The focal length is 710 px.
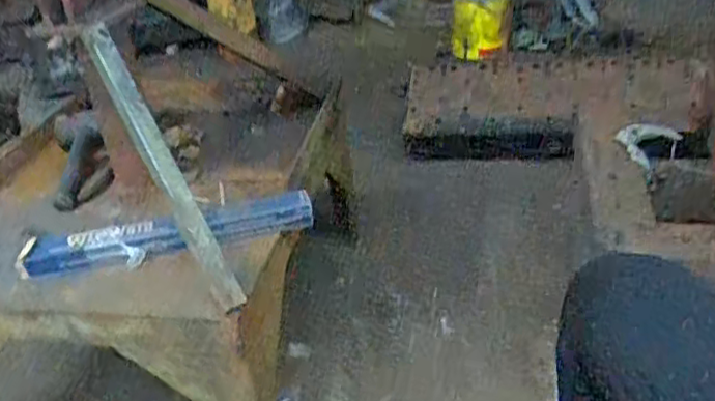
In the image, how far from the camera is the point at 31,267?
0.895 metres

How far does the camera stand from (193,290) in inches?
31.51

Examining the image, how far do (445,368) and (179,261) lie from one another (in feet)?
1.808

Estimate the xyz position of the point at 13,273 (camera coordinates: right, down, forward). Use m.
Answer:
(-0.435, 0.092, 0.892)

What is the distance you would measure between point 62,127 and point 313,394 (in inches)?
23.80

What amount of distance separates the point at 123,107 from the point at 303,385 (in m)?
0.536

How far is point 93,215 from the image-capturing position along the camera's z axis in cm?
106.3

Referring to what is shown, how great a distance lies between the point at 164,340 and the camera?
2.725 feet

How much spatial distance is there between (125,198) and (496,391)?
2.254 feet

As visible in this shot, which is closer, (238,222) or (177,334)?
(177,334)

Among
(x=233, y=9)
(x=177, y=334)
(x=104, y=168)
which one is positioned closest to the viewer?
(x=177, y=334)

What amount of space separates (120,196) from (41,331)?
9.67 inches

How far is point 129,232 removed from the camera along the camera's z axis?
89.4cm

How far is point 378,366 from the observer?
119.0cm

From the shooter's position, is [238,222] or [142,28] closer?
[238,222]

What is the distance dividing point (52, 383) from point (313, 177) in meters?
0.535

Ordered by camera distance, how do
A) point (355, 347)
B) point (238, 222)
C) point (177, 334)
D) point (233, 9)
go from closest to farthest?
point (177, 334) < point (238, 222) < point (355, 347) < point (233, 9)

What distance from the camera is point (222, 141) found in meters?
1.134

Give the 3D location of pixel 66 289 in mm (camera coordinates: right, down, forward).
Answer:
(-363, 111, 880)

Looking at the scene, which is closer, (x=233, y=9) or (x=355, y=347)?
(x=355, y=347)

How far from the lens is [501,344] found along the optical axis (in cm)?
115.9

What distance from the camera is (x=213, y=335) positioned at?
0.812m

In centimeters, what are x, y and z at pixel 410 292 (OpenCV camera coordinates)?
(8.5, 14.7, 113.5)
